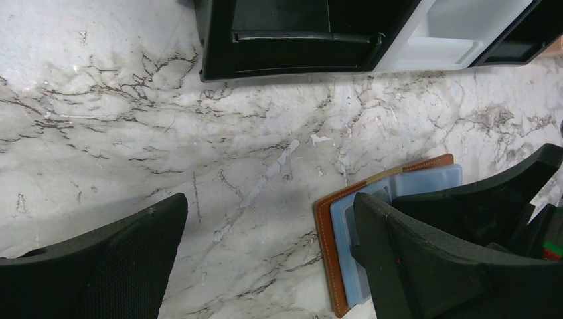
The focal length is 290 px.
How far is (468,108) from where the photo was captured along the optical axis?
0.323 m

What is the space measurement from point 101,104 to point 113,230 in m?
0.087

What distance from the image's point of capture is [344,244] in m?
0.232

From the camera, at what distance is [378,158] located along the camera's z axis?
25.7 centimetres

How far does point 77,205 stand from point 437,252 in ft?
0.541

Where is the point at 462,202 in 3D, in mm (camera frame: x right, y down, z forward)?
(128, 28, 206)

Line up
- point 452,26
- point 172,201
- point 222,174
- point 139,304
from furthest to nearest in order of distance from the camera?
point 452,26 → point 222,174 → point 172,201 → point 139,304

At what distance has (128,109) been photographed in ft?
0.512

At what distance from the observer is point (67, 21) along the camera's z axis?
14.0 centimetres

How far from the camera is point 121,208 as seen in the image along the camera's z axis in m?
0.158

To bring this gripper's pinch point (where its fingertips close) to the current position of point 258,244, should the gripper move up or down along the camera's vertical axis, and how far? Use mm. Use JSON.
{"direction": "down", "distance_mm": 39}

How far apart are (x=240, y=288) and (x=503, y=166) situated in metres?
0.375

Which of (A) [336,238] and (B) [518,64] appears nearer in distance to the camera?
(A) [336,238]

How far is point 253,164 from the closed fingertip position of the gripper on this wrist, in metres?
0.052

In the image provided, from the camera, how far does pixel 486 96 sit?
34.0 centimetres

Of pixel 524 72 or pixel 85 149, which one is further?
pixel 524 72

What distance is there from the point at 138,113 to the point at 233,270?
4.60 inches

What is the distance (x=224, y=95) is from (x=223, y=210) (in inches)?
2.91

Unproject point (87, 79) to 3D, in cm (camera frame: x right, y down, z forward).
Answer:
(-10.0, -4.3, 14.6)

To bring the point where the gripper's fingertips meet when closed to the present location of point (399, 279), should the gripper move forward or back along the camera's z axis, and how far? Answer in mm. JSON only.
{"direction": "back", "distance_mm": 54}

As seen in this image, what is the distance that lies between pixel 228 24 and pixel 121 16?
0.069 metres

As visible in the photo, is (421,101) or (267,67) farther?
(421,101)

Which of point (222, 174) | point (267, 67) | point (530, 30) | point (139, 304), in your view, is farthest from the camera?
point (530, 30)

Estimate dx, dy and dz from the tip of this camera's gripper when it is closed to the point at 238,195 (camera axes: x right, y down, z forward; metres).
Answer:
(-0.023, 0.003, 0.043)

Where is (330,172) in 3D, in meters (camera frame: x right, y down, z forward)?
(0.037, 0.007, 0.230)

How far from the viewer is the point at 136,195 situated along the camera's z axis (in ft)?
0.530

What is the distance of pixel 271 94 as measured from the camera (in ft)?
0.650
